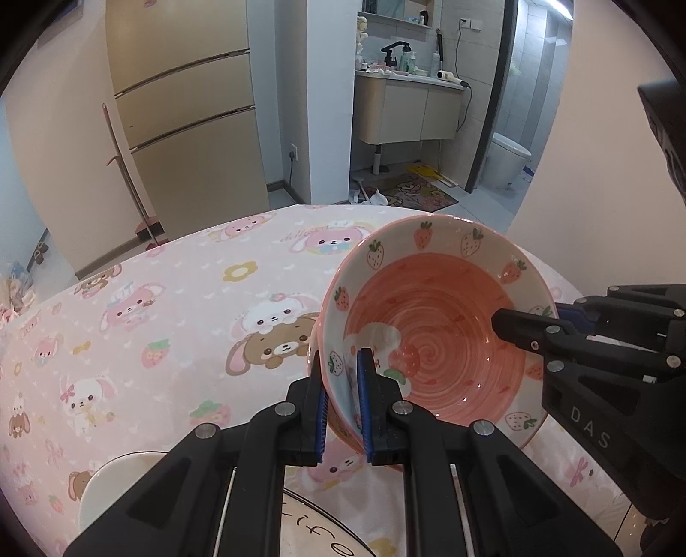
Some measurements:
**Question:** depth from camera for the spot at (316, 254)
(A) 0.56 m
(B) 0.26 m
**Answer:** B

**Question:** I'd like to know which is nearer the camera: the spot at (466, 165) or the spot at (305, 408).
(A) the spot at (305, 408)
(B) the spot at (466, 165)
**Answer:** A

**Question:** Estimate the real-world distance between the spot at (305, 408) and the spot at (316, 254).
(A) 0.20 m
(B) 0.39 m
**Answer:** A

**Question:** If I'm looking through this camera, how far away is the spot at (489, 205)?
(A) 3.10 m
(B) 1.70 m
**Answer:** B

